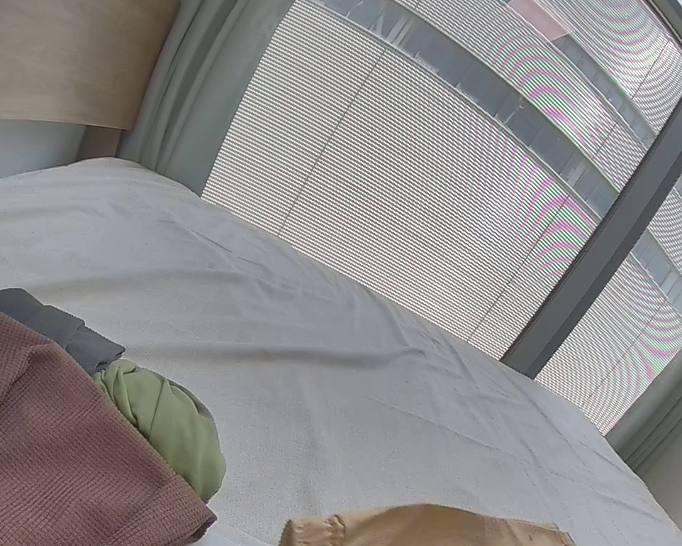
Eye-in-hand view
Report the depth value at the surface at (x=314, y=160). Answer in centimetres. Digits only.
117.1
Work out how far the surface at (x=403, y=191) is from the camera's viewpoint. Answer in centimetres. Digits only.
122.0
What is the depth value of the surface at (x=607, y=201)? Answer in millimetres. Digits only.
1285
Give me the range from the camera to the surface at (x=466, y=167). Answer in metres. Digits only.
1.215
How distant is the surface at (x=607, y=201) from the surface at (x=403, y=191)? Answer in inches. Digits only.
33.6
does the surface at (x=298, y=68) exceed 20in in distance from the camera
yes
